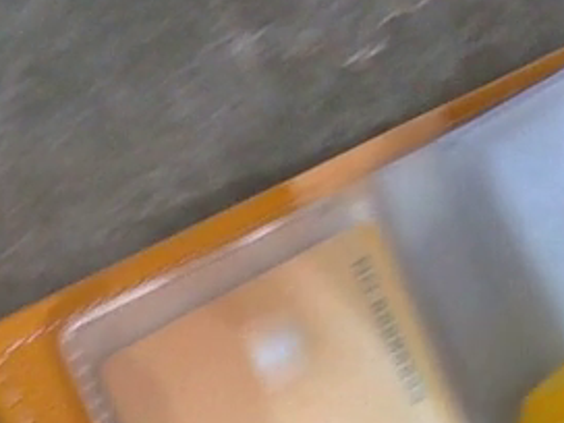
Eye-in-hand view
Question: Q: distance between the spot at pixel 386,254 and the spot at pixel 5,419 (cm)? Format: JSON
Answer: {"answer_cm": 6.8}

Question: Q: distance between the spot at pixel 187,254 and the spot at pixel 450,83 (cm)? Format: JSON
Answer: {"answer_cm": 7.7}

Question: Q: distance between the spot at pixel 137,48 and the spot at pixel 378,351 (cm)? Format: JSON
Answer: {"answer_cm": 5.9}

